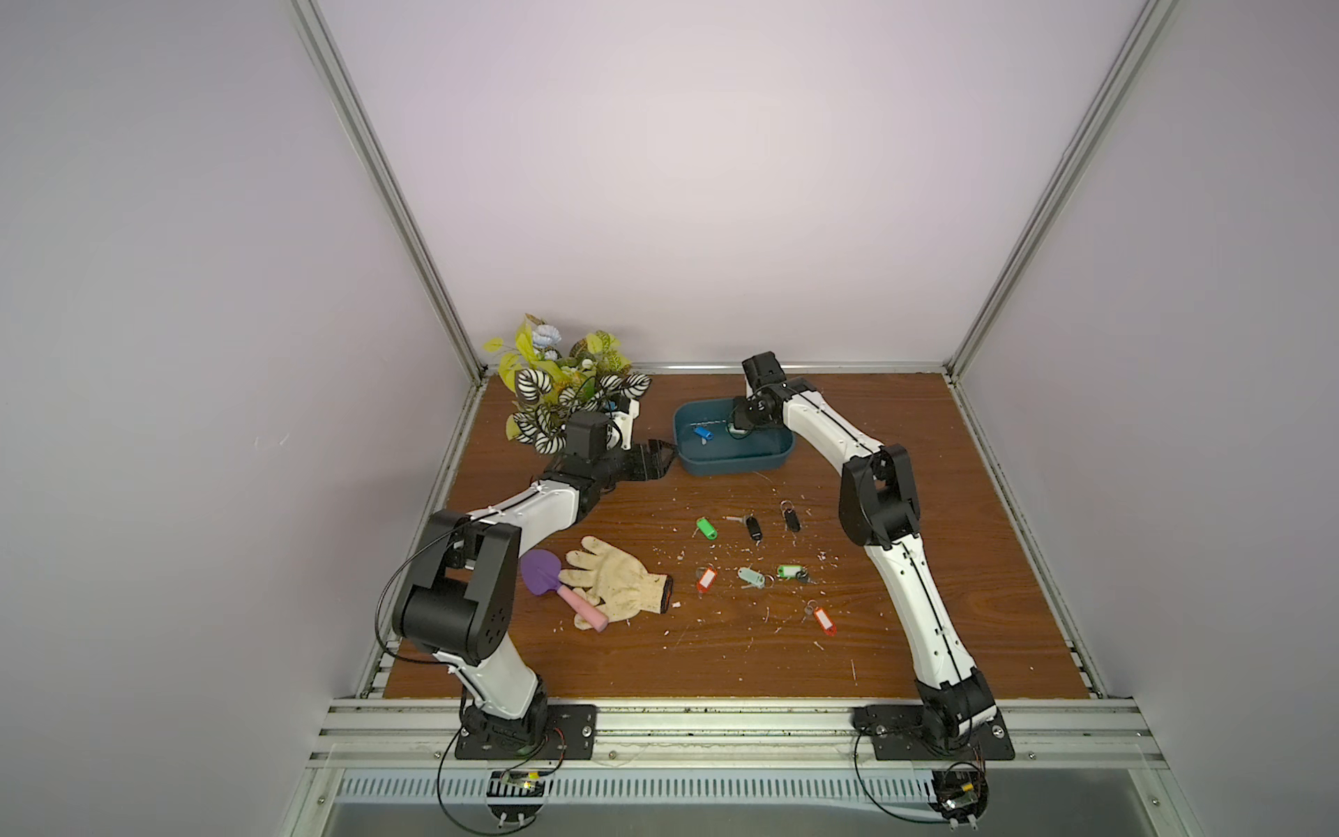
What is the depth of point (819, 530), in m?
0.972
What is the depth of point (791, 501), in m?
0.995
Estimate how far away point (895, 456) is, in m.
0.689
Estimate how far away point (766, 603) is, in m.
0.876
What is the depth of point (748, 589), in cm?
89.1
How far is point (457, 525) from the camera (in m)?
0.504
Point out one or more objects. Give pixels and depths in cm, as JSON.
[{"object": "purple pink garden trowel", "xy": [542, 567], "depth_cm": 90.2}, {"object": "beige work glove", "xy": [611, 582], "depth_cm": 89.8}, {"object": "artificial potted plant", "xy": [550, 379], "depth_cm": 86.7}]
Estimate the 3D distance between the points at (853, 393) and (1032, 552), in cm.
47.3
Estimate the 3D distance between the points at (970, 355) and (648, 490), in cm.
82.6
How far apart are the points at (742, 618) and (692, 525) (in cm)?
19.3
